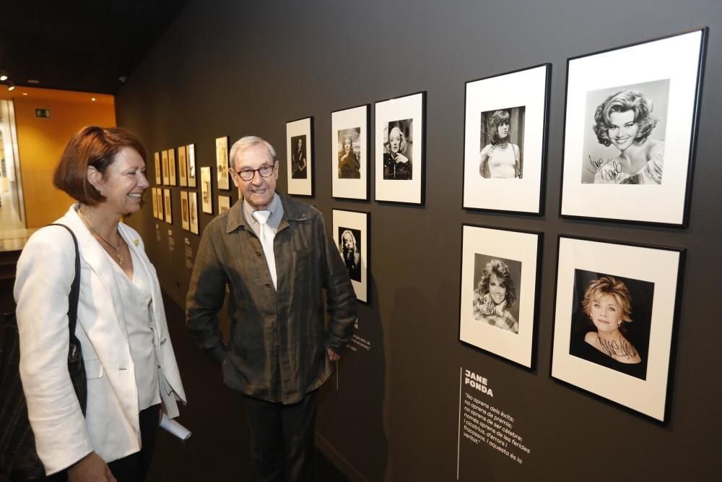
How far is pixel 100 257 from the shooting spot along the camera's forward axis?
4.53 feet

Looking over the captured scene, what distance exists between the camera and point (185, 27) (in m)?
5.19

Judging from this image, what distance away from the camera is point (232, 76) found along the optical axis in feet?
13.0

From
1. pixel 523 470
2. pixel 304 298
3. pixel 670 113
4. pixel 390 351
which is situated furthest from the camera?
pixel 390 351

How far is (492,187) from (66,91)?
12.0 metres

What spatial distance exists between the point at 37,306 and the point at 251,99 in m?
2.79

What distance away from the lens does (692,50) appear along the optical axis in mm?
1121

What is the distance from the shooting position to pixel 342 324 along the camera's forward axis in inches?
84.4

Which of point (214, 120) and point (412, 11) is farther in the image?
point (214, 120)

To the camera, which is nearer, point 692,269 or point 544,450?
point 692,269

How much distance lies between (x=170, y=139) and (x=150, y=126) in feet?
4.83

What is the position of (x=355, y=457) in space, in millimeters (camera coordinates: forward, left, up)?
(2736, 34, -1361)

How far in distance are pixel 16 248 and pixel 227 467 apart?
8430mm

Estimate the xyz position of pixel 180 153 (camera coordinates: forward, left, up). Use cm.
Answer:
(576, 239, 116)

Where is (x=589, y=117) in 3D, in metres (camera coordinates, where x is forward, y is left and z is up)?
(1.35, -0.71, 0.38)

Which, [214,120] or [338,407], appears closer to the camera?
[338,407]

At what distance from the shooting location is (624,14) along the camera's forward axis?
127 cm

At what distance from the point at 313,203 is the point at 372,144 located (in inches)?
30.1

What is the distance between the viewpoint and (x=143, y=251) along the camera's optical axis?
1.70m

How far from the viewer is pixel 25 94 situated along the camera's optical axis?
36.0ft

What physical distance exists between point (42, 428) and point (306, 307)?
1.05 metres

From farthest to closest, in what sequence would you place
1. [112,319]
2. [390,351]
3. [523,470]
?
[390,351]
[523,470]
[112,319]

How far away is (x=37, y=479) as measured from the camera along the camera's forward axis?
1251 millimetres
